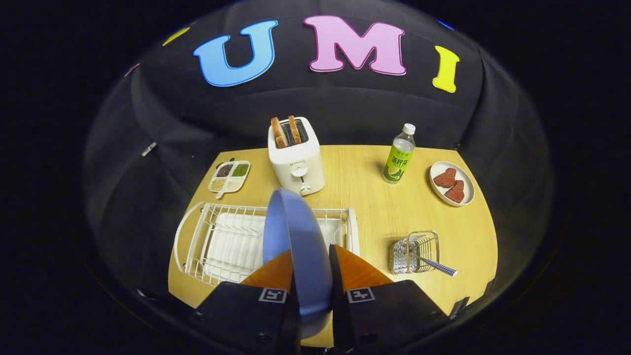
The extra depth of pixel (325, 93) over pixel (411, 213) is 9 centimeters.
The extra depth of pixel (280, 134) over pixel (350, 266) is 26 centimeters.
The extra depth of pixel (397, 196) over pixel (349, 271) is 33 centimeters.
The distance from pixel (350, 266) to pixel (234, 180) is 50 centimeters.
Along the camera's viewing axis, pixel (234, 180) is 49 centimeters out.
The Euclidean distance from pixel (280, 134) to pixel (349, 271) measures 36 centimeters.
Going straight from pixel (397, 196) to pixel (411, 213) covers 7 centimeters.
